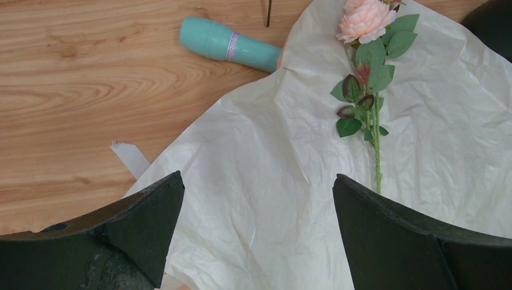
> Give the depth of the teal tube relative to the camera. Round it.
Around 12 inches
> Give the depth of the paper @ (260,155) relative to the camera. Round it.
Around 12 inches
> 0.92 inches of clearance, enough for the teal tube? Yes or no?
No
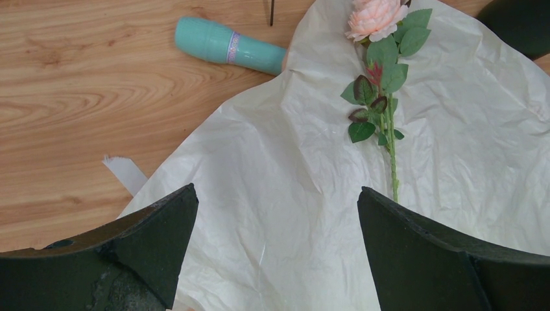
> Give the depth of the paper @ (275,166) relative to the camera. Round it.
Around 12 inches
> Give the depth of the teal tube relative to the camera. Round it.
Around 12 inches
